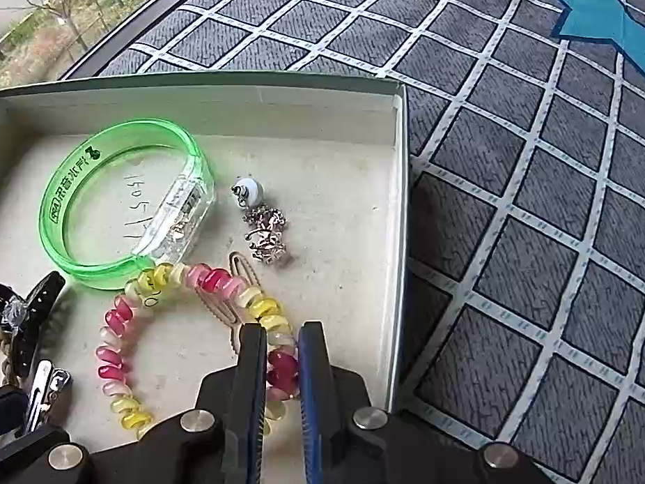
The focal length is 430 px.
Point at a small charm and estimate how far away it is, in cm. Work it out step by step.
Pixel: (268, 221)
Opposite edges: (250, 177), (276, 263)
Size in pixels = √((276 - 250)² + (263 - 177)²) = 90 px
True size ≈ 3.4 cm
Depth = focal length × true size / size in pixels = 430 × 3.4 / 90 = 16.2 cm
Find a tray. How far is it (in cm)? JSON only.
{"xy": [322, 142], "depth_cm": 17.5}
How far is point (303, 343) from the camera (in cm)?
11.0
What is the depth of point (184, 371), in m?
0.138
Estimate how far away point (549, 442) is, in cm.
11.1
